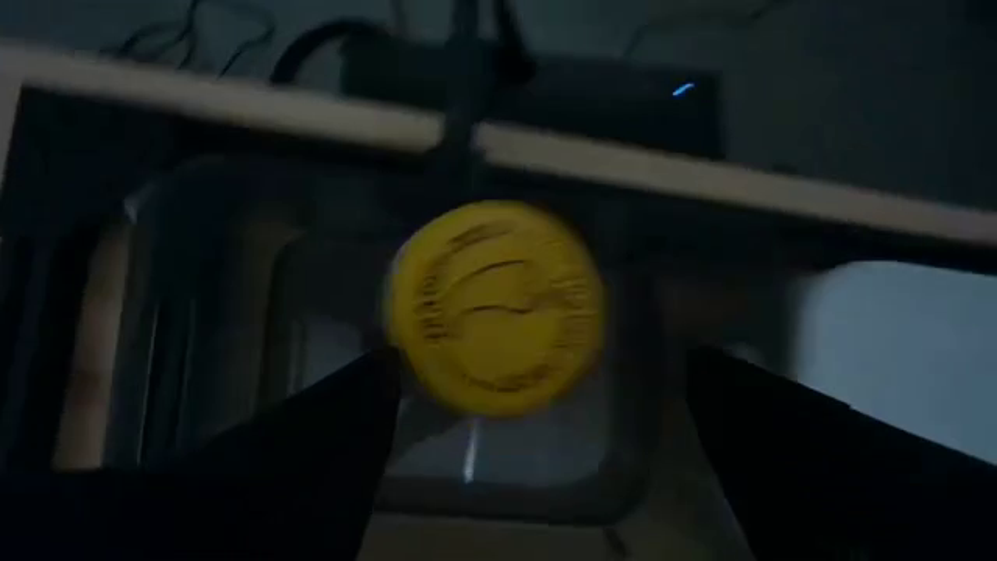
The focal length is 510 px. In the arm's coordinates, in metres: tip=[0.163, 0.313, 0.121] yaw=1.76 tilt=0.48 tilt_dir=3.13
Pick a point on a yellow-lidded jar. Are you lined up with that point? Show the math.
Yellow-lidded jar: at (497, 306)
Spot straight below the gripper: (541, 371)
Error right in the picture ≈ -0.010 m
Error up in the picture ≈ 0.015 m
Picture right, in the arm's axes = (cos(yaw), sin(yaw)) = (cos(1.76), sin(1.76)) = (-0.188, 0.982)
Picture up, in the arm's axes = (-sin(yaw), cos(yaw)) = (-0.982, -0.188)
Move = error right × picture right + error up × picture up = -0.010 × (-0.188, 0.982) + 0.015 × (-0.982, -0.188) = (-0.013, -0.013) m
New position = tip + move = (0.163, 0.313) + (-0.013, -0.013) = (0.150, 0.300) m
Distance to move = √((-0.013)² + (-0.013)²) = 0.018 m
Lined up (within 0.02 m)? 0.018 < 0.02, so yes
